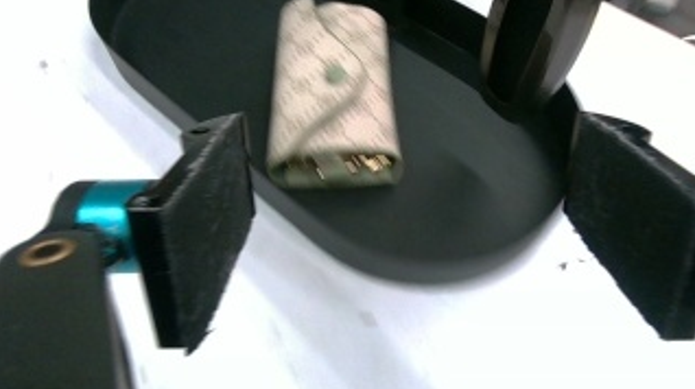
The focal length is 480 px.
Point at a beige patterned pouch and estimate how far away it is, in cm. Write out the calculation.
Position in the image: (333, 95)
Opposite edges: (274, 90), (390, 90)
Size in the image = 390 - 274 = 116 px
Real size: about 5.7 cm
Depth = focal length * real size / size in the image = 480 * 5.7 / 116 = 23.6 cm
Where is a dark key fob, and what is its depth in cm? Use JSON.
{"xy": [540, 12], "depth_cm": 17.0}
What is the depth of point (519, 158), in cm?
24.5
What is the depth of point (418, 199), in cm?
22.9
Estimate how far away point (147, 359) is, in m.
0.188
